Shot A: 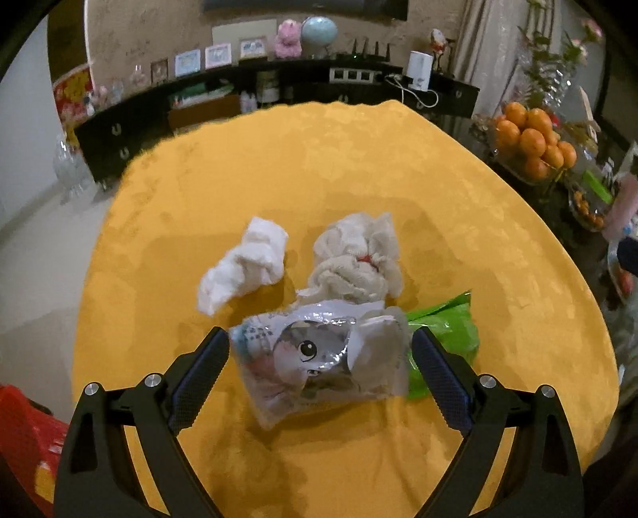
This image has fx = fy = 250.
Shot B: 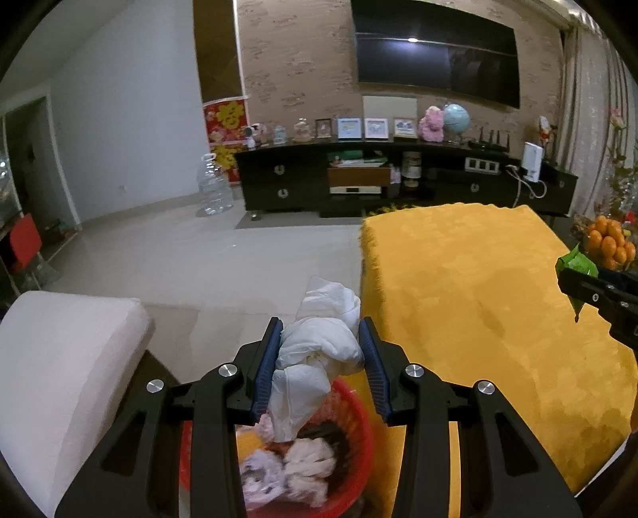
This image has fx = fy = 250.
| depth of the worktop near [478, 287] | 33.7 cm |
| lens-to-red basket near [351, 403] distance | 21.7 cm |
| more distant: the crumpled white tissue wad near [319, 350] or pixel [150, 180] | Pixel [150, 180] |
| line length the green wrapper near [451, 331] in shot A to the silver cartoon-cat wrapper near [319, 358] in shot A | 8.4 cm |
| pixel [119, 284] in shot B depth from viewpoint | 109.2 cm |
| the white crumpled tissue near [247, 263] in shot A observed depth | 14.2 cm |
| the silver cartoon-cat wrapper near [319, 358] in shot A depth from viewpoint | 8.9 cm |
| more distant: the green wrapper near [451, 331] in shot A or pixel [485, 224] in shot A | Pixel [485, 224] in shot A |
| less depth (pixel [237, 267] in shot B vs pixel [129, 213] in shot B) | Pixel [237, 267] in shot B |
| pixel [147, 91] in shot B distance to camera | 126.1 cm |
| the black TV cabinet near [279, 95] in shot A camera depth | 107.2 cm |
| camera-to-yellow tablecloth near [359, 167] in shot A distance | 26.4 cm |
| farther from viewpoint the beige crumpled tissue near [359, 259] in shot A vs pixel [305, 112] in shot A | Pixel [305, 112] in shot A |
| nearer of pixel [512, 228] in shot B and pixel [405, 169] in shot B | Pixel [512, 228] in shot B |
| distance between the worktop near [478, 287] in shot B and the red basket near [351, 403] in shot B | 27.5 cm |
